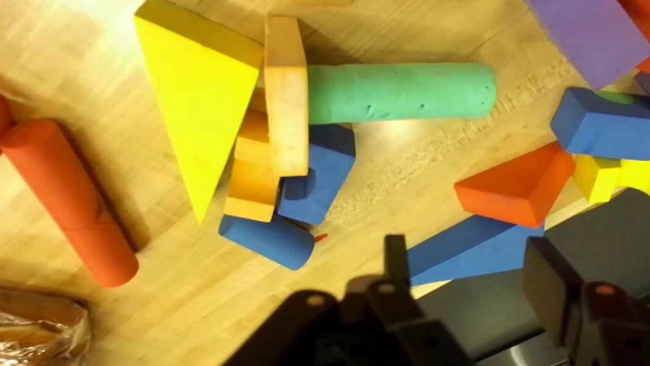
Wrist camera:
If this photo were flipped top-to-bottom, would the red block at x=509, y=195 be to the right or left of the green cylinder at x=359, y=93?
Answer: Right.
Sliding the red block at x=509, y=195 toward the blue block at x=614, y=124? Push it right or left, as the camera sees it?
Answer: Right.
